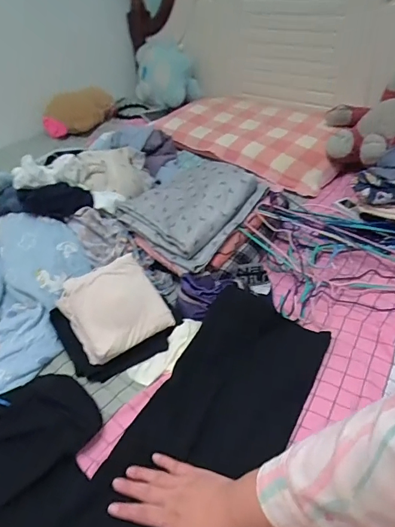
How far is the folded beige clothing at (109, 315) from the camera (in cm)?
73.0
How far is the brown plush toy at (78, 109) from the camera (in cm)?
153.0
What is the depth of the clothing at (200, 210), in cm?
88.9
